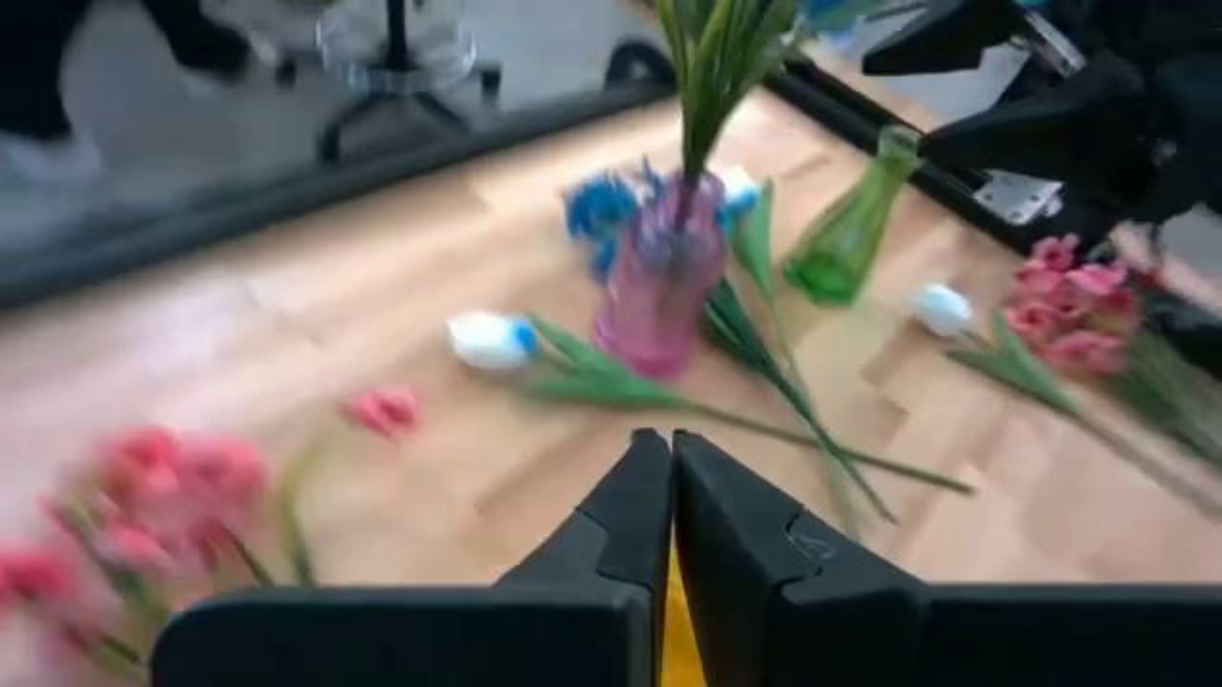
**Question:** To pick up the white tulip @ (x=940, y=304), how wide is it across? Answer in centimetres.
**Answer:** 4.6 cm

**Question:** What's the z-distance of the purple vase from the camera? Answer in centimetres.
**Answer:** 33.1 cm

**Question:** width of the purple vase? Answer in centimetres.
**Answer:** 5.6 cm

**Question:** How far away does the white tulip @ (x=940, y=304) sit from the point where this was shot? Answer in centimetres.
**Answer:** 46.5 cm

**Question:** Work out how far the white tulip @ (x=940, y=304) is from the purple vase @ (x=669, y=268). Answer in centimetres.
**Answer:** 25.4 cm

